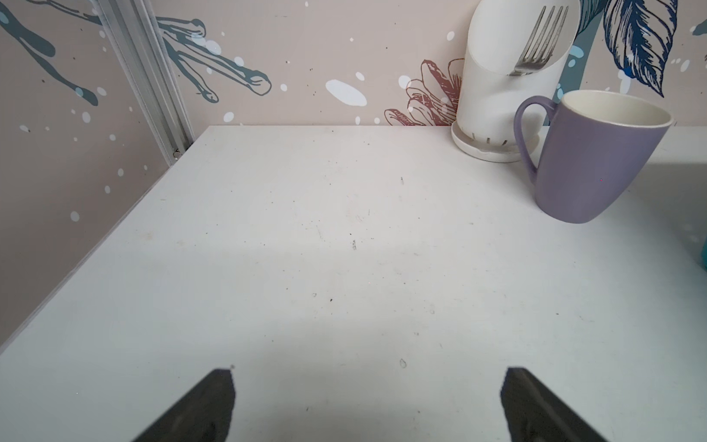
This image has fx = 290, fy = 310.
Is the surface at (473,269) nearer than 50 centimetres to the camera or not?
yes
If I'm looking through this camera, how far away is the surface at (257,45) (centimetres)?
41.3 centimetres
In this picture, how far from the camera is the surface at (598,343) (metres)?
0.196 metres
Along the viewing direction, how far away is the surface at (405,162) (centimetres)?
38.0 centimetres
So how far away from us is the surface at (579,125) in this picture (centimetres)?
23.2 centimetres
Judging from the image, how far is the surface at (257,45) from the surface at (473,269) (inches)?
15.7 inches
